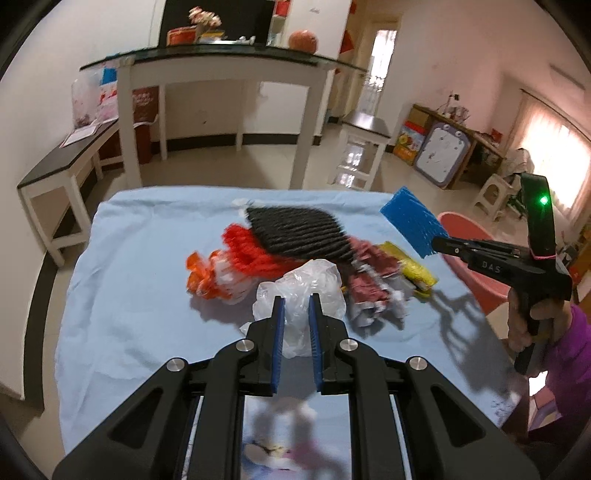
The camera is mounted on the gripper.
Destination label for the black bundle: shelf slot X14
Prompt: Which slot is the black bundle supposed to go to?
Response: The black bundle should go to shelf slot X14.

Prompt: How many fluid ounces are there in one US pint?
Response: There are 16 US fluid ounces in one US pint.

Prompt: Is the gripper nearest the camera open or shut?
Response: Open

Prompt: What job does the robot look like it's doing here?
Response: Sorting or clearing crumpled items

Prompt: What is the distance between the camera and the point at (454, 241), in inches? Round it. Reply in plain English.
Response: Around 8 inches.

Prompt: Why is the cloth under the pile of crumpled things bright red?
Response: It's actually light blue

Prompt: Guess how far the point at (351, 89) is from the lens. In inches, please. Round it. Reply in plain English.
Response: Depth: 111 inches.

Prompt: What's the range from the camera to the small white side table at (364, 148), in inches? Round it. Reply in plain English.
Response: It's about 87 inches away.

